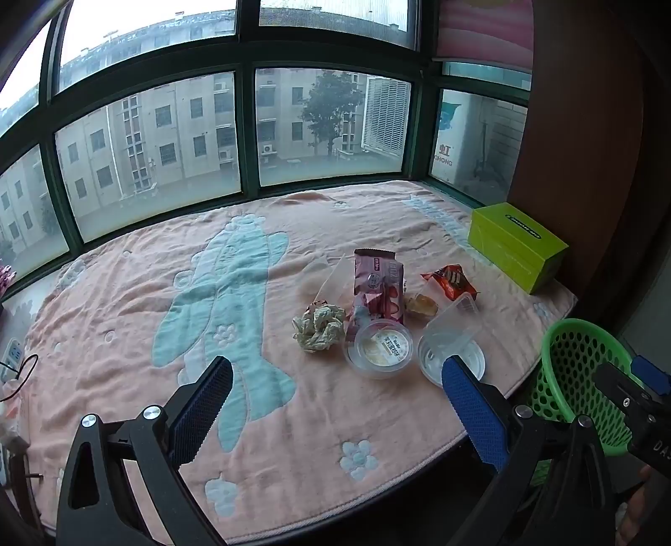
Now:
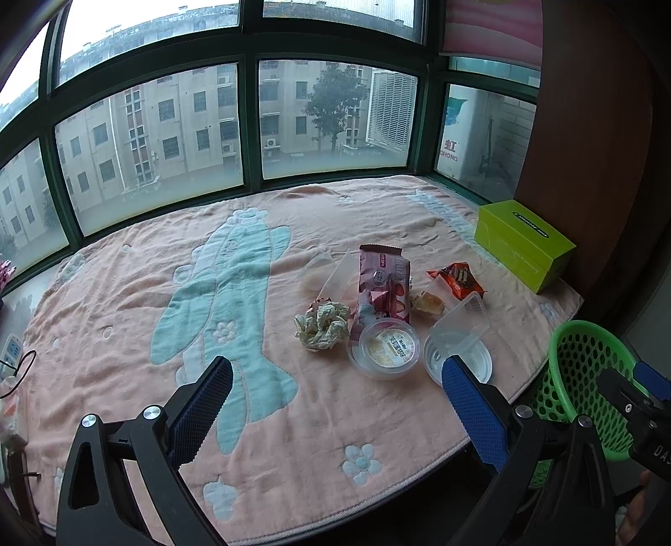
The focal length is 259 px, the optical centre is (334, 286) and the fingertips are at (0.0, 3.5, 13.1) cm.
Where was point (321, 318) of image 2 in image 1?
[318, 320]
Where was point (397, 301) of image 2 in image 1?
[391, 303]
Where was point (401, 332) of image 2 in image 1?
[395, 333]
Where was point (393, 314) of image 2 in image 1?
[387, 315]
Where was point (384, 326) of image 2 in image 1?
[378, 327]
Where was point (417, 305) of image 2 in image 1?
[411, 306]
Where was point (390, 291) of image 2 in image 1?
[384, 293]
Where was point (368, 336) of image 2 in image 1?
[363, 336]
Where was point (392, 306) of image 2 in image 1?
[386, 308]
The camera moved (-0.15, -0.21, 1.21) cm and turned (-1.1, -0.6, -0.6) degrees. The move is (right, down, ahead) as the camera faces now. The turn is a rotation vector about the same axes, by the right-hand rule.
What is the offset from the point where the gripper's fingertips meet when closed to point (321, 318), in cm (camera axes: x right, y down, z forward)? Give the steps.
In image 1: (318, 320)
Lens distortion: small
Without the rotation = (318, 320) rotated by (1.1, 0.6, 0.6) degrees = (320, 315)
Shift in y = 315 − 318 = -3 px, too small to triangulate
Estimated depth ≈ 28.8 cm
Right of the camera = (x − centre x) × depth ÷ focal length = (321 − 334) × 28.8 ÷ 259 = -1.4 cm
Down from the camera = (y − centre y) × depth ÷ focal length = (318 − 286) × 28.8 ÷ 259 = 3.6 cm
From the fingertips = (right, down, depth) − fingertips = (-1.4, 3.6, 28.8) − (0.0, 3.5, 13.1) = (-1.4, 0.1, 15.7) cm
Would the fingertips close on that exact spot? no
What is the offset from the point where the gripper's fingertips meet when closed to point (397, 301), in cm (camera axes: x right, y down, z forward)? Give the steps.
In image 1: (391, 303)
Lens distortion: small
Without the rotation = (391, 303) rotated by (1.1, 0.6, 0.6) degrees = (394, 299)
Shift in x = 394 − 397 = -3 px, too small to triangulate
Estimated depth ≈ 32.2 cm
Right of the camera = (x − centre x) × depth ÷ focal length = (397 − 334) × 32.2 ÷ 259 = 7.8 cm
Down from the camera = (y − centre y) × depth ÷ focal length = (301 − 286) × 32.2 ÷ 259 = 1.9 cm
From the fingertips = (right, down, depth) − fingertips = (7.8, 1.9, 32.2) − (0.0, 3.5, 13.1) = (7.8, -1.6, 19.1) cm
Would the fingertips close on that exact spot? no
